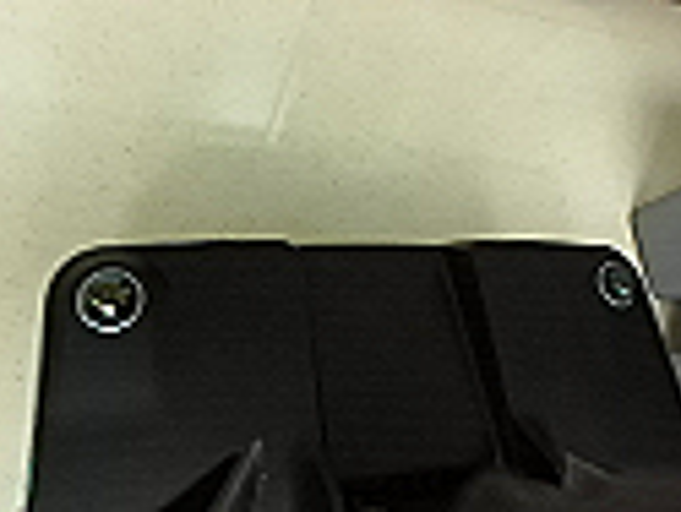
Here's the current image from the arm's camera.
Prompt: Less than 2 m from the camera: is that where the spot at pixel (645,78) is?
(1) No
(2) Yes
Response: 2

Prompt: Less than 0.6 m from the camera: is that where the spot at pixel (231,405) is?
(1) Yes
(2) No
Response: 1

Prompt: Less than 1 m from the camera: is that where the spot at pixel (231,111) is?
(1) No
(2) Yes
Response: 2

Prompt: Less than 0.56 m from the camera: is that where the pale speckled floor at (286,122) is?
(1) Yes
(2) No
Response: 2

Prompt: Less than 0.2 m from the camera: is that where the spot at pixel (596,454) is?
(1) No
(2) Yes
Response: 1

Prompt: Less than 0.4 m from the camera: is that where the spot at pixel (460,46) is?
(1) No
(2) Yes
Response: 1

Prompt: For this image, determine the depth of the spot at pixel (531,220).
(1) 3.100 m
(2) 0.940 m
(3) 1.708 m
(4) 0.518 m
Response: 2

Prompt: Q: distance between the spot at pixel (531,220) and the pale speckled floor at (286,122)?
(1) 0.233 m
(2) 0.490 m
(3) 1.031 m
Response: 2

